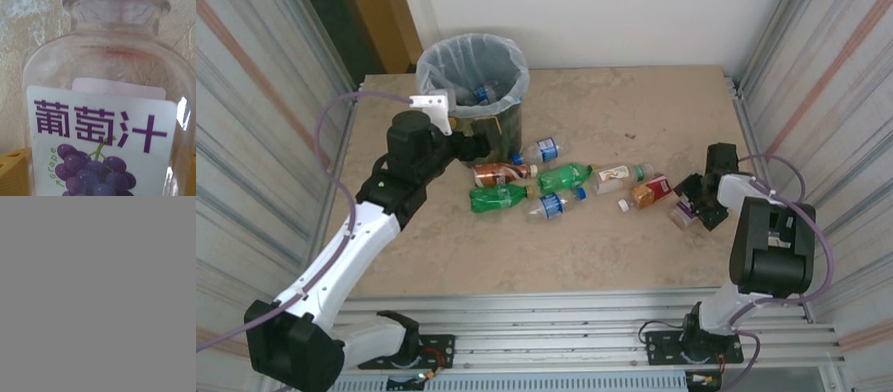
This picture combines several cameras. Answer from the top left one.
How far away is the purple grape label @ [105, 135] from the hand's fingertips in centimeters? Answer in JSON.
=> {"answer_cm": 4.3}
